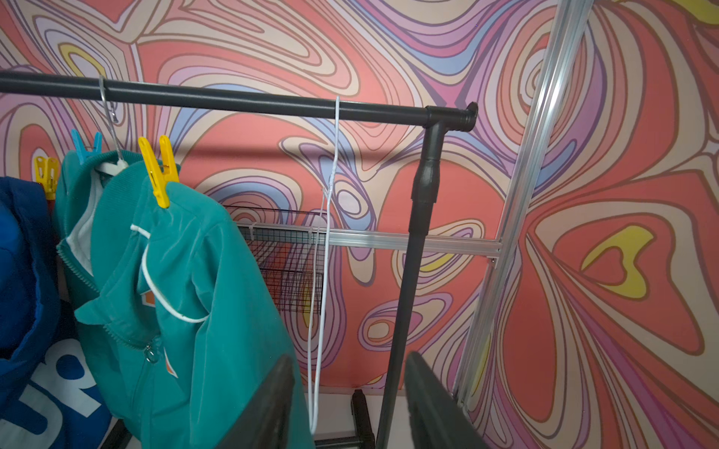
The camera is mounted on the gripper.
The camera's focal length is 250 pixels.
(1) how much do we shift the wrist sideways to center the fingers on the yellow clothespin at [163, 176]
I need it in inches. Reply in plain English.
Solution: I need to move sideways to line up with the yellow clothespin at [163, 176], and the move is 6.5 inches left.
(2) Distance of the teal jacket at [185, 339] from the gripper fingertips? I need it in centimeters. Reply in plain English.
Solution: Measured at the fingertips, my distance to the teal jacket at [185, 339] is 21.2 centimeters.
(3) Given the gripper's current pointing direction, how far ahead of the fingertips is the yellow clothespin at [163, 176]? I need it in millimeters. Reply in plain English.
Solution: Looking down the gripper's axis, the fingertips are behind the yellow clothespin at [163, 176] by 155 millimeters.
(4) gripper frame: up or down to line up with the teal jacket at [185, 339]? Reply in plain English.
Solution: In the gripper frame, pointing straight at the teal jacket at [185, 339] requires the gripper to move down.
